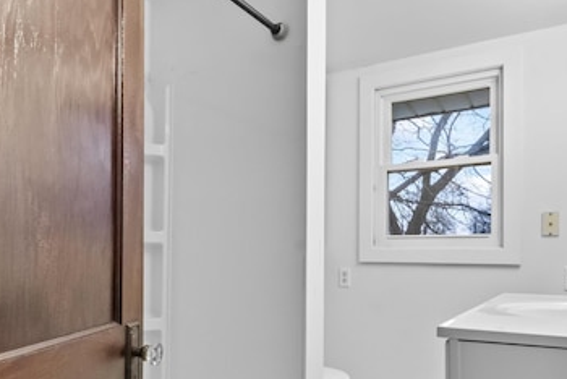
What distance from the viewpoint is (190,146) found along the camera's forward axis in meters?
2.05

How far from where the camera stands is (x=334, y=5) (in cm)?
234

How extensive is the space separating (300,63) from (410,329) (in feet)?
5.20

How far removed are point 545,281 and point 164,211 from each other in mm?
1804

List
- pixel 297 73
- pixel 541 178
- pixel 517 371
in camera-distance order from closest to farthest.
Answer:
1. pixel 517 371
2. pixel 297 73
3. pixel 541 178

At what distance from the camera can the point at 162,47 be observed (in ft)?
7.18

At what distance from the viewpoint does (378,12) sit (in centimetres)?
238

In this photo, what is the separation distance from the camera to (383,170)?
2919 mm

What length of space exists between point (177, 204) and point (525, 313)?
1.36 metres

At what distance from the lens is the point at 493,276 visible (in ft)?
8.09

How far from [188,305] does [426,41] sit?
1.79 m

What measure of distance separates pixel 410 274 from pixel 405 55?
3.92ft

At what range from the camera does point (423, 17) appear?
7.94 ft

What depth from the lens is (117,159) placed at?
2.63ft

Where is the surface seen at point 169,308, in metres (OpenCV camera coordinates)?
(-0.48, 0.50, 2.03)

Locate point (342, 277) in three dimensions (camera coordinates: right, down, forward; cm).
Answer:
(35, 52, 287)

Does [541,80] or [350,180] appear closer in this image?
[541,80]

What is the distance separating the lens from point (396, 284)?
2.71 metres

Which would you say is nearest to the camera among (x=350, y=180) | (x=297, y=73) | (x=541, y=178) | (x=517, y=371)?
(x=517, y=371)

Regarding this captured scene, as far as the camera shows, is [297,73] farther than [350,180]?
No

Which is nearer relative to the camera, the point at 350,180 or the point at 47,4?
the point at 47,4

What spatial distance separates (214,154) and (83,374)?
136 centimetres

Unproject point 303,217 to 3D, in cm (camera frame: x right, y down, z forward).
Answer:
(7, 10, 175)
